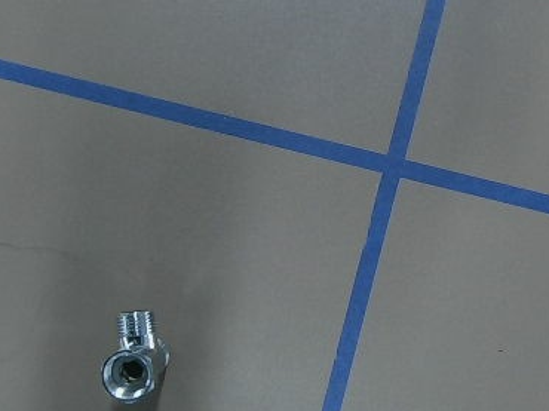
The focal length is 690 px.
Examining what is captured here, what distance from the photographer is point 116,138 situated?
378mm

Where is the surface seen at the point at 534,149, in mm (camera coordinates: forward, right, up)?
(378, 142, 30)

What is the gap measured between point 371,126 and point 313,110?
0.033m

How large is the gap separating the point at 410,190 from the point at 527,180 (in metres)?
0.064

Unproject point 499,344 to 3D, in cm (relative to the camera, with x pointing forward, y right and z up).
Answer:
(37.3, 12.3, -7.6)

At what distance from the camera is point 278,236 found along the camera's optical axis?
0.376m

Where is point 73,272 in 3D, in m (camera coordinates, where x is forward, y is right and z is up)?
(0.375, -0.110, -0.037)

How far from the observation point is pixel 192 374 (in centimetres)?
37.2

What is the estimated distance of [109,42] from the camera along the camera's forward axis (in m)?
0.380

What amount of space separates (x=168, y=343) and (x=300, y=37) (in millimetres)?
182

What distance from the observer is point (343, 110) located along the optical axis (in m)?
0.379

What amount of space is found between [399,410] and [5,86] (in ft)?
0.916

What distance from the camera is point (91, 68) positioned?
38.0cm

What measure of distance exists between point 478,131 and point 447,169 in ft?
0.088

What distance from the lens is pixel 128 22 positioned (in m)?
0.381

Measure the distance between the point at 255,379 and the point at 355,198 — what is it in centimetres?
11.3

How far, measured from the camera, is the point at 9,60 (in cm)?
38.0

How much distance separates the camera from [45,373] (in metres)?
0.372
